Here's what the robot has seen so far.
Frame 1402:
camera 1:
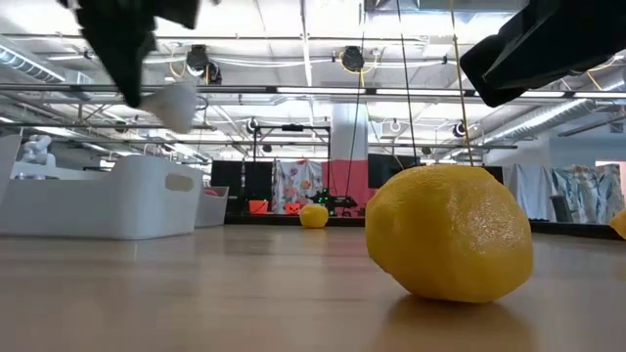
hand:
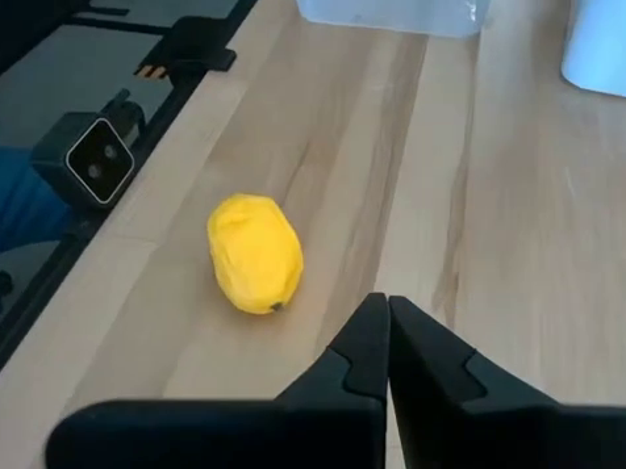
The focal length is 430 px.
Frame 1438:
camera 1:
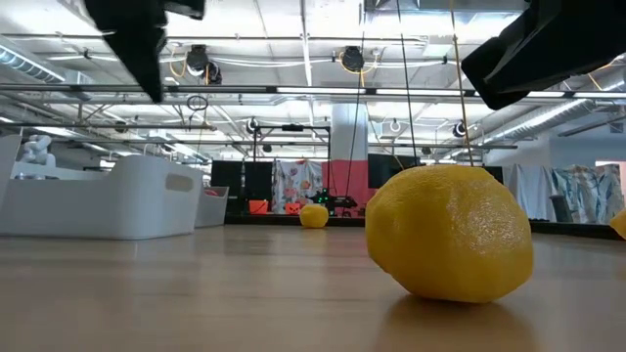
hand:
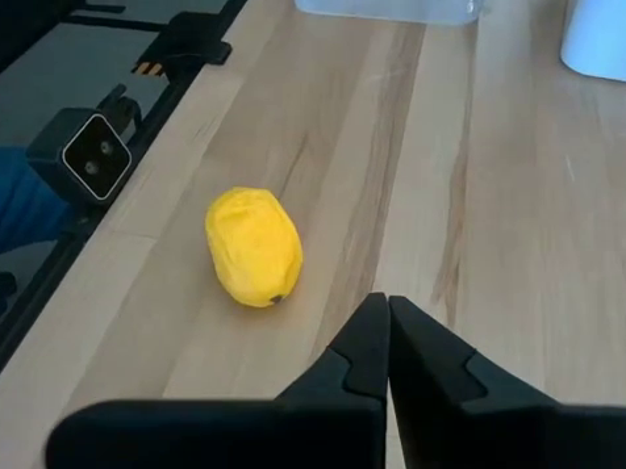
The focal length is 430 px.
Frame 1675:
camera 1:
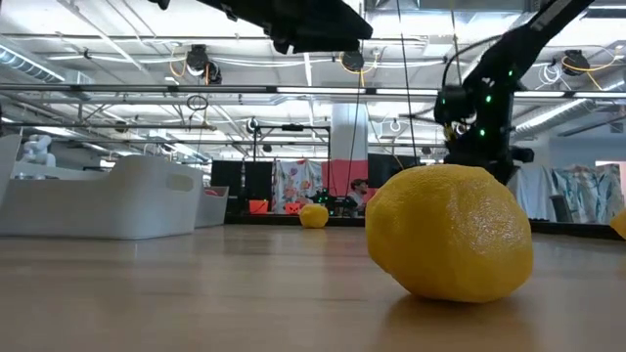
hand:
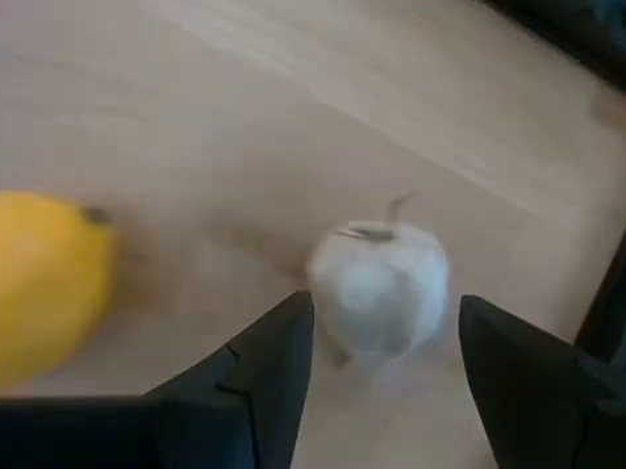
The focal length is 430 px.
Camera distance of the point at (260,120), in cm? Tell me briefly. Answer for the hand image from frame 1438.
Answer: Maybe 33.6 cm.
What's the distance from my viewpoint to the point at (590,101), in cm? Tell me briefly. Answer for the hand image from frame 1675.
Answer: I'd say 15.9 cm.
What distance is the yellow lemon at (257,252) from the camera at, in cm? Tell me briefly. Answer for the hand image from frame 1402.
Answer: Roughly 21.7 cm from the viewpoint.
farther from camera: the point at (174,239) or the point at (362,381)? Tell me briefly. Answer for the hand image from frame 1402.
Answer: The point at (174,239) is further away.
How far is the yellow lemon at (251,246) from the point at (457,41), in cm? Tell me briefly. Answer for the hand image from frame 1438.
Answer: Just about 28.3 cm.
